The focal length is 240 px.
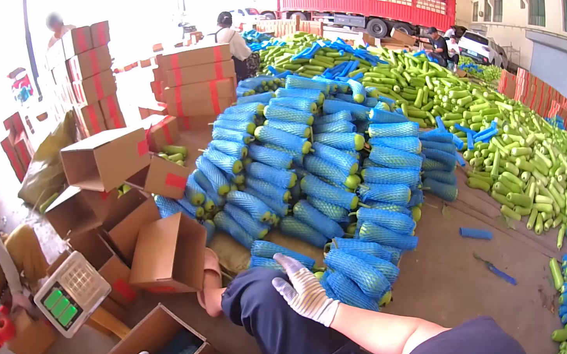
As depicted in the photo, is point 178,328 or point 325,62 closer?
point 178,328

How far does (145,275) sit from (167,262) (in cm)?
11.0

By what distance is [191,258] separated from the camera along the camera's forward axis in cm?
74.9

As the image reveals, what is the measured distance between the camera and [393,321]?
304 millimetres

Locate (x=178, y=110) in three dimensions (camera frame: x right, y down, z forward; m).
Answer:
(-0.802, -0.512, 1.667)

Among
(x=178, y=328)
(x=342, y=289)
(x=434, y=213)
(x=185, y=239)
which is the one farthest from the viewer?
(x=434, y=213)

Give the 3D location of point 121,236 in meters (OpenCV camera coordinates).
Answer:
(-0.607, 0.229, 0.732)

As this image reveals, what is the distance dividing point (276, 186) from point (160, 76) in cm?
142.2

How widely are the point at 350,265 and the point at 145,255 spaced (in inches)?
26.01

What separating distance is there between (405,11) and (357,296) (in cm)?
744.1

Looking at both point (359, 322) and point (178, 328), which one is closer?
point (359, 322)

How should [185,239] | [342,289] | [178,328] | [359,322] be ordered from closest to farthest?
[359,322]
[178,328]
[342,289]
[185,239]

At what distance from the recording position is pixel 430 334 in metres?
0.260

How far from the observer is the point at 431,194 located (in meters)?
1.162

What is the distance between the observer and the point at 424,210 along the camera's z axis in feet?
3.594

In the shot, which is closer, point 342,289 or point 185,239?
point 342,289

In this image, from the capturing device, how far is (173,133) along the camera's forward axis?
1615 millimetres

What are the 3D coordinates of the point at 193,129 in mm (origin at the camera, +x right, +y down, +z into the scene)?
(-695, -372, 1739)

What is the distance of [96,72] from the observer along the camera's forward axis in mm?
1060

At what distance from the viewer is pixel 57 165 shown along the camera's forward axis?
1.175 m

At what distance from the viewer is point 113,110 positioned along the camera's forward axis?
1298 mm

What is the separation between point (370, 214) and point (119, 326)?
1000 millimetres

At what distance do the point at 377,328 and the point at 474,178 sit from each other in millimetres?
1401
